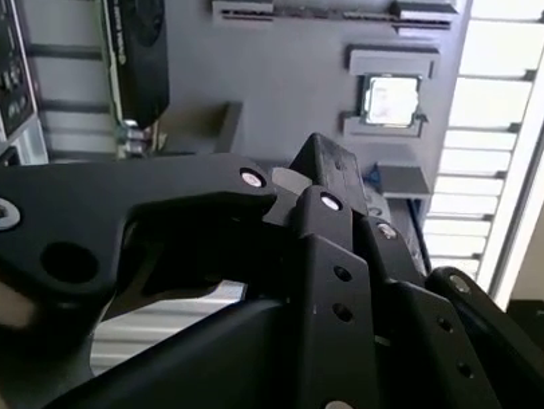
how much farther the gray fixture located at column 304, row 65 is than the upright graphics card located at column 137, row 31: 6.6 cm
depth separation the spot at pixel column 470, row 356 to the spot at pixel column 353, row 184: 5.5 cm
Distance (the upright graphics card located at column 137, row 31, the silver chip located at column 391, row 99): 16.4 cm
